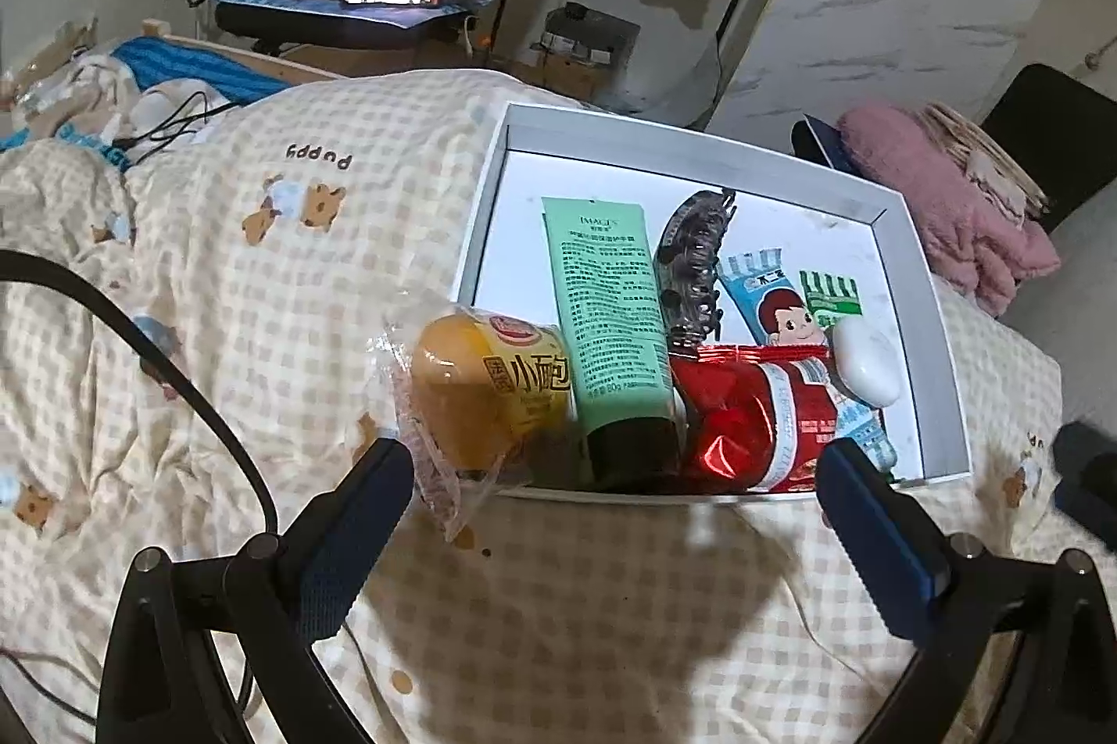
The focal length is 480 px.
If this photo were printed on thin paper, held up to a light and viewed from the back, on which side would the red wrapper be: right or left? left
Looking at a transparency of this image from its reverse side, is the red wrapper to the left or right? left
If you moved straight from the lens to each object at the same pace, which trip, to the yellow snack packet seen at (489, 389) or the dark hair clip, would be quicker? the yellow snack packet
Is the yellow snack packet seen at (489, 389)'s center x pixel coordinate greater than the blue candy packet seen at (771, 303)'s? no
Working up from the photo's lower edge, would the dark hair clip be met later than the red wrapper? yes
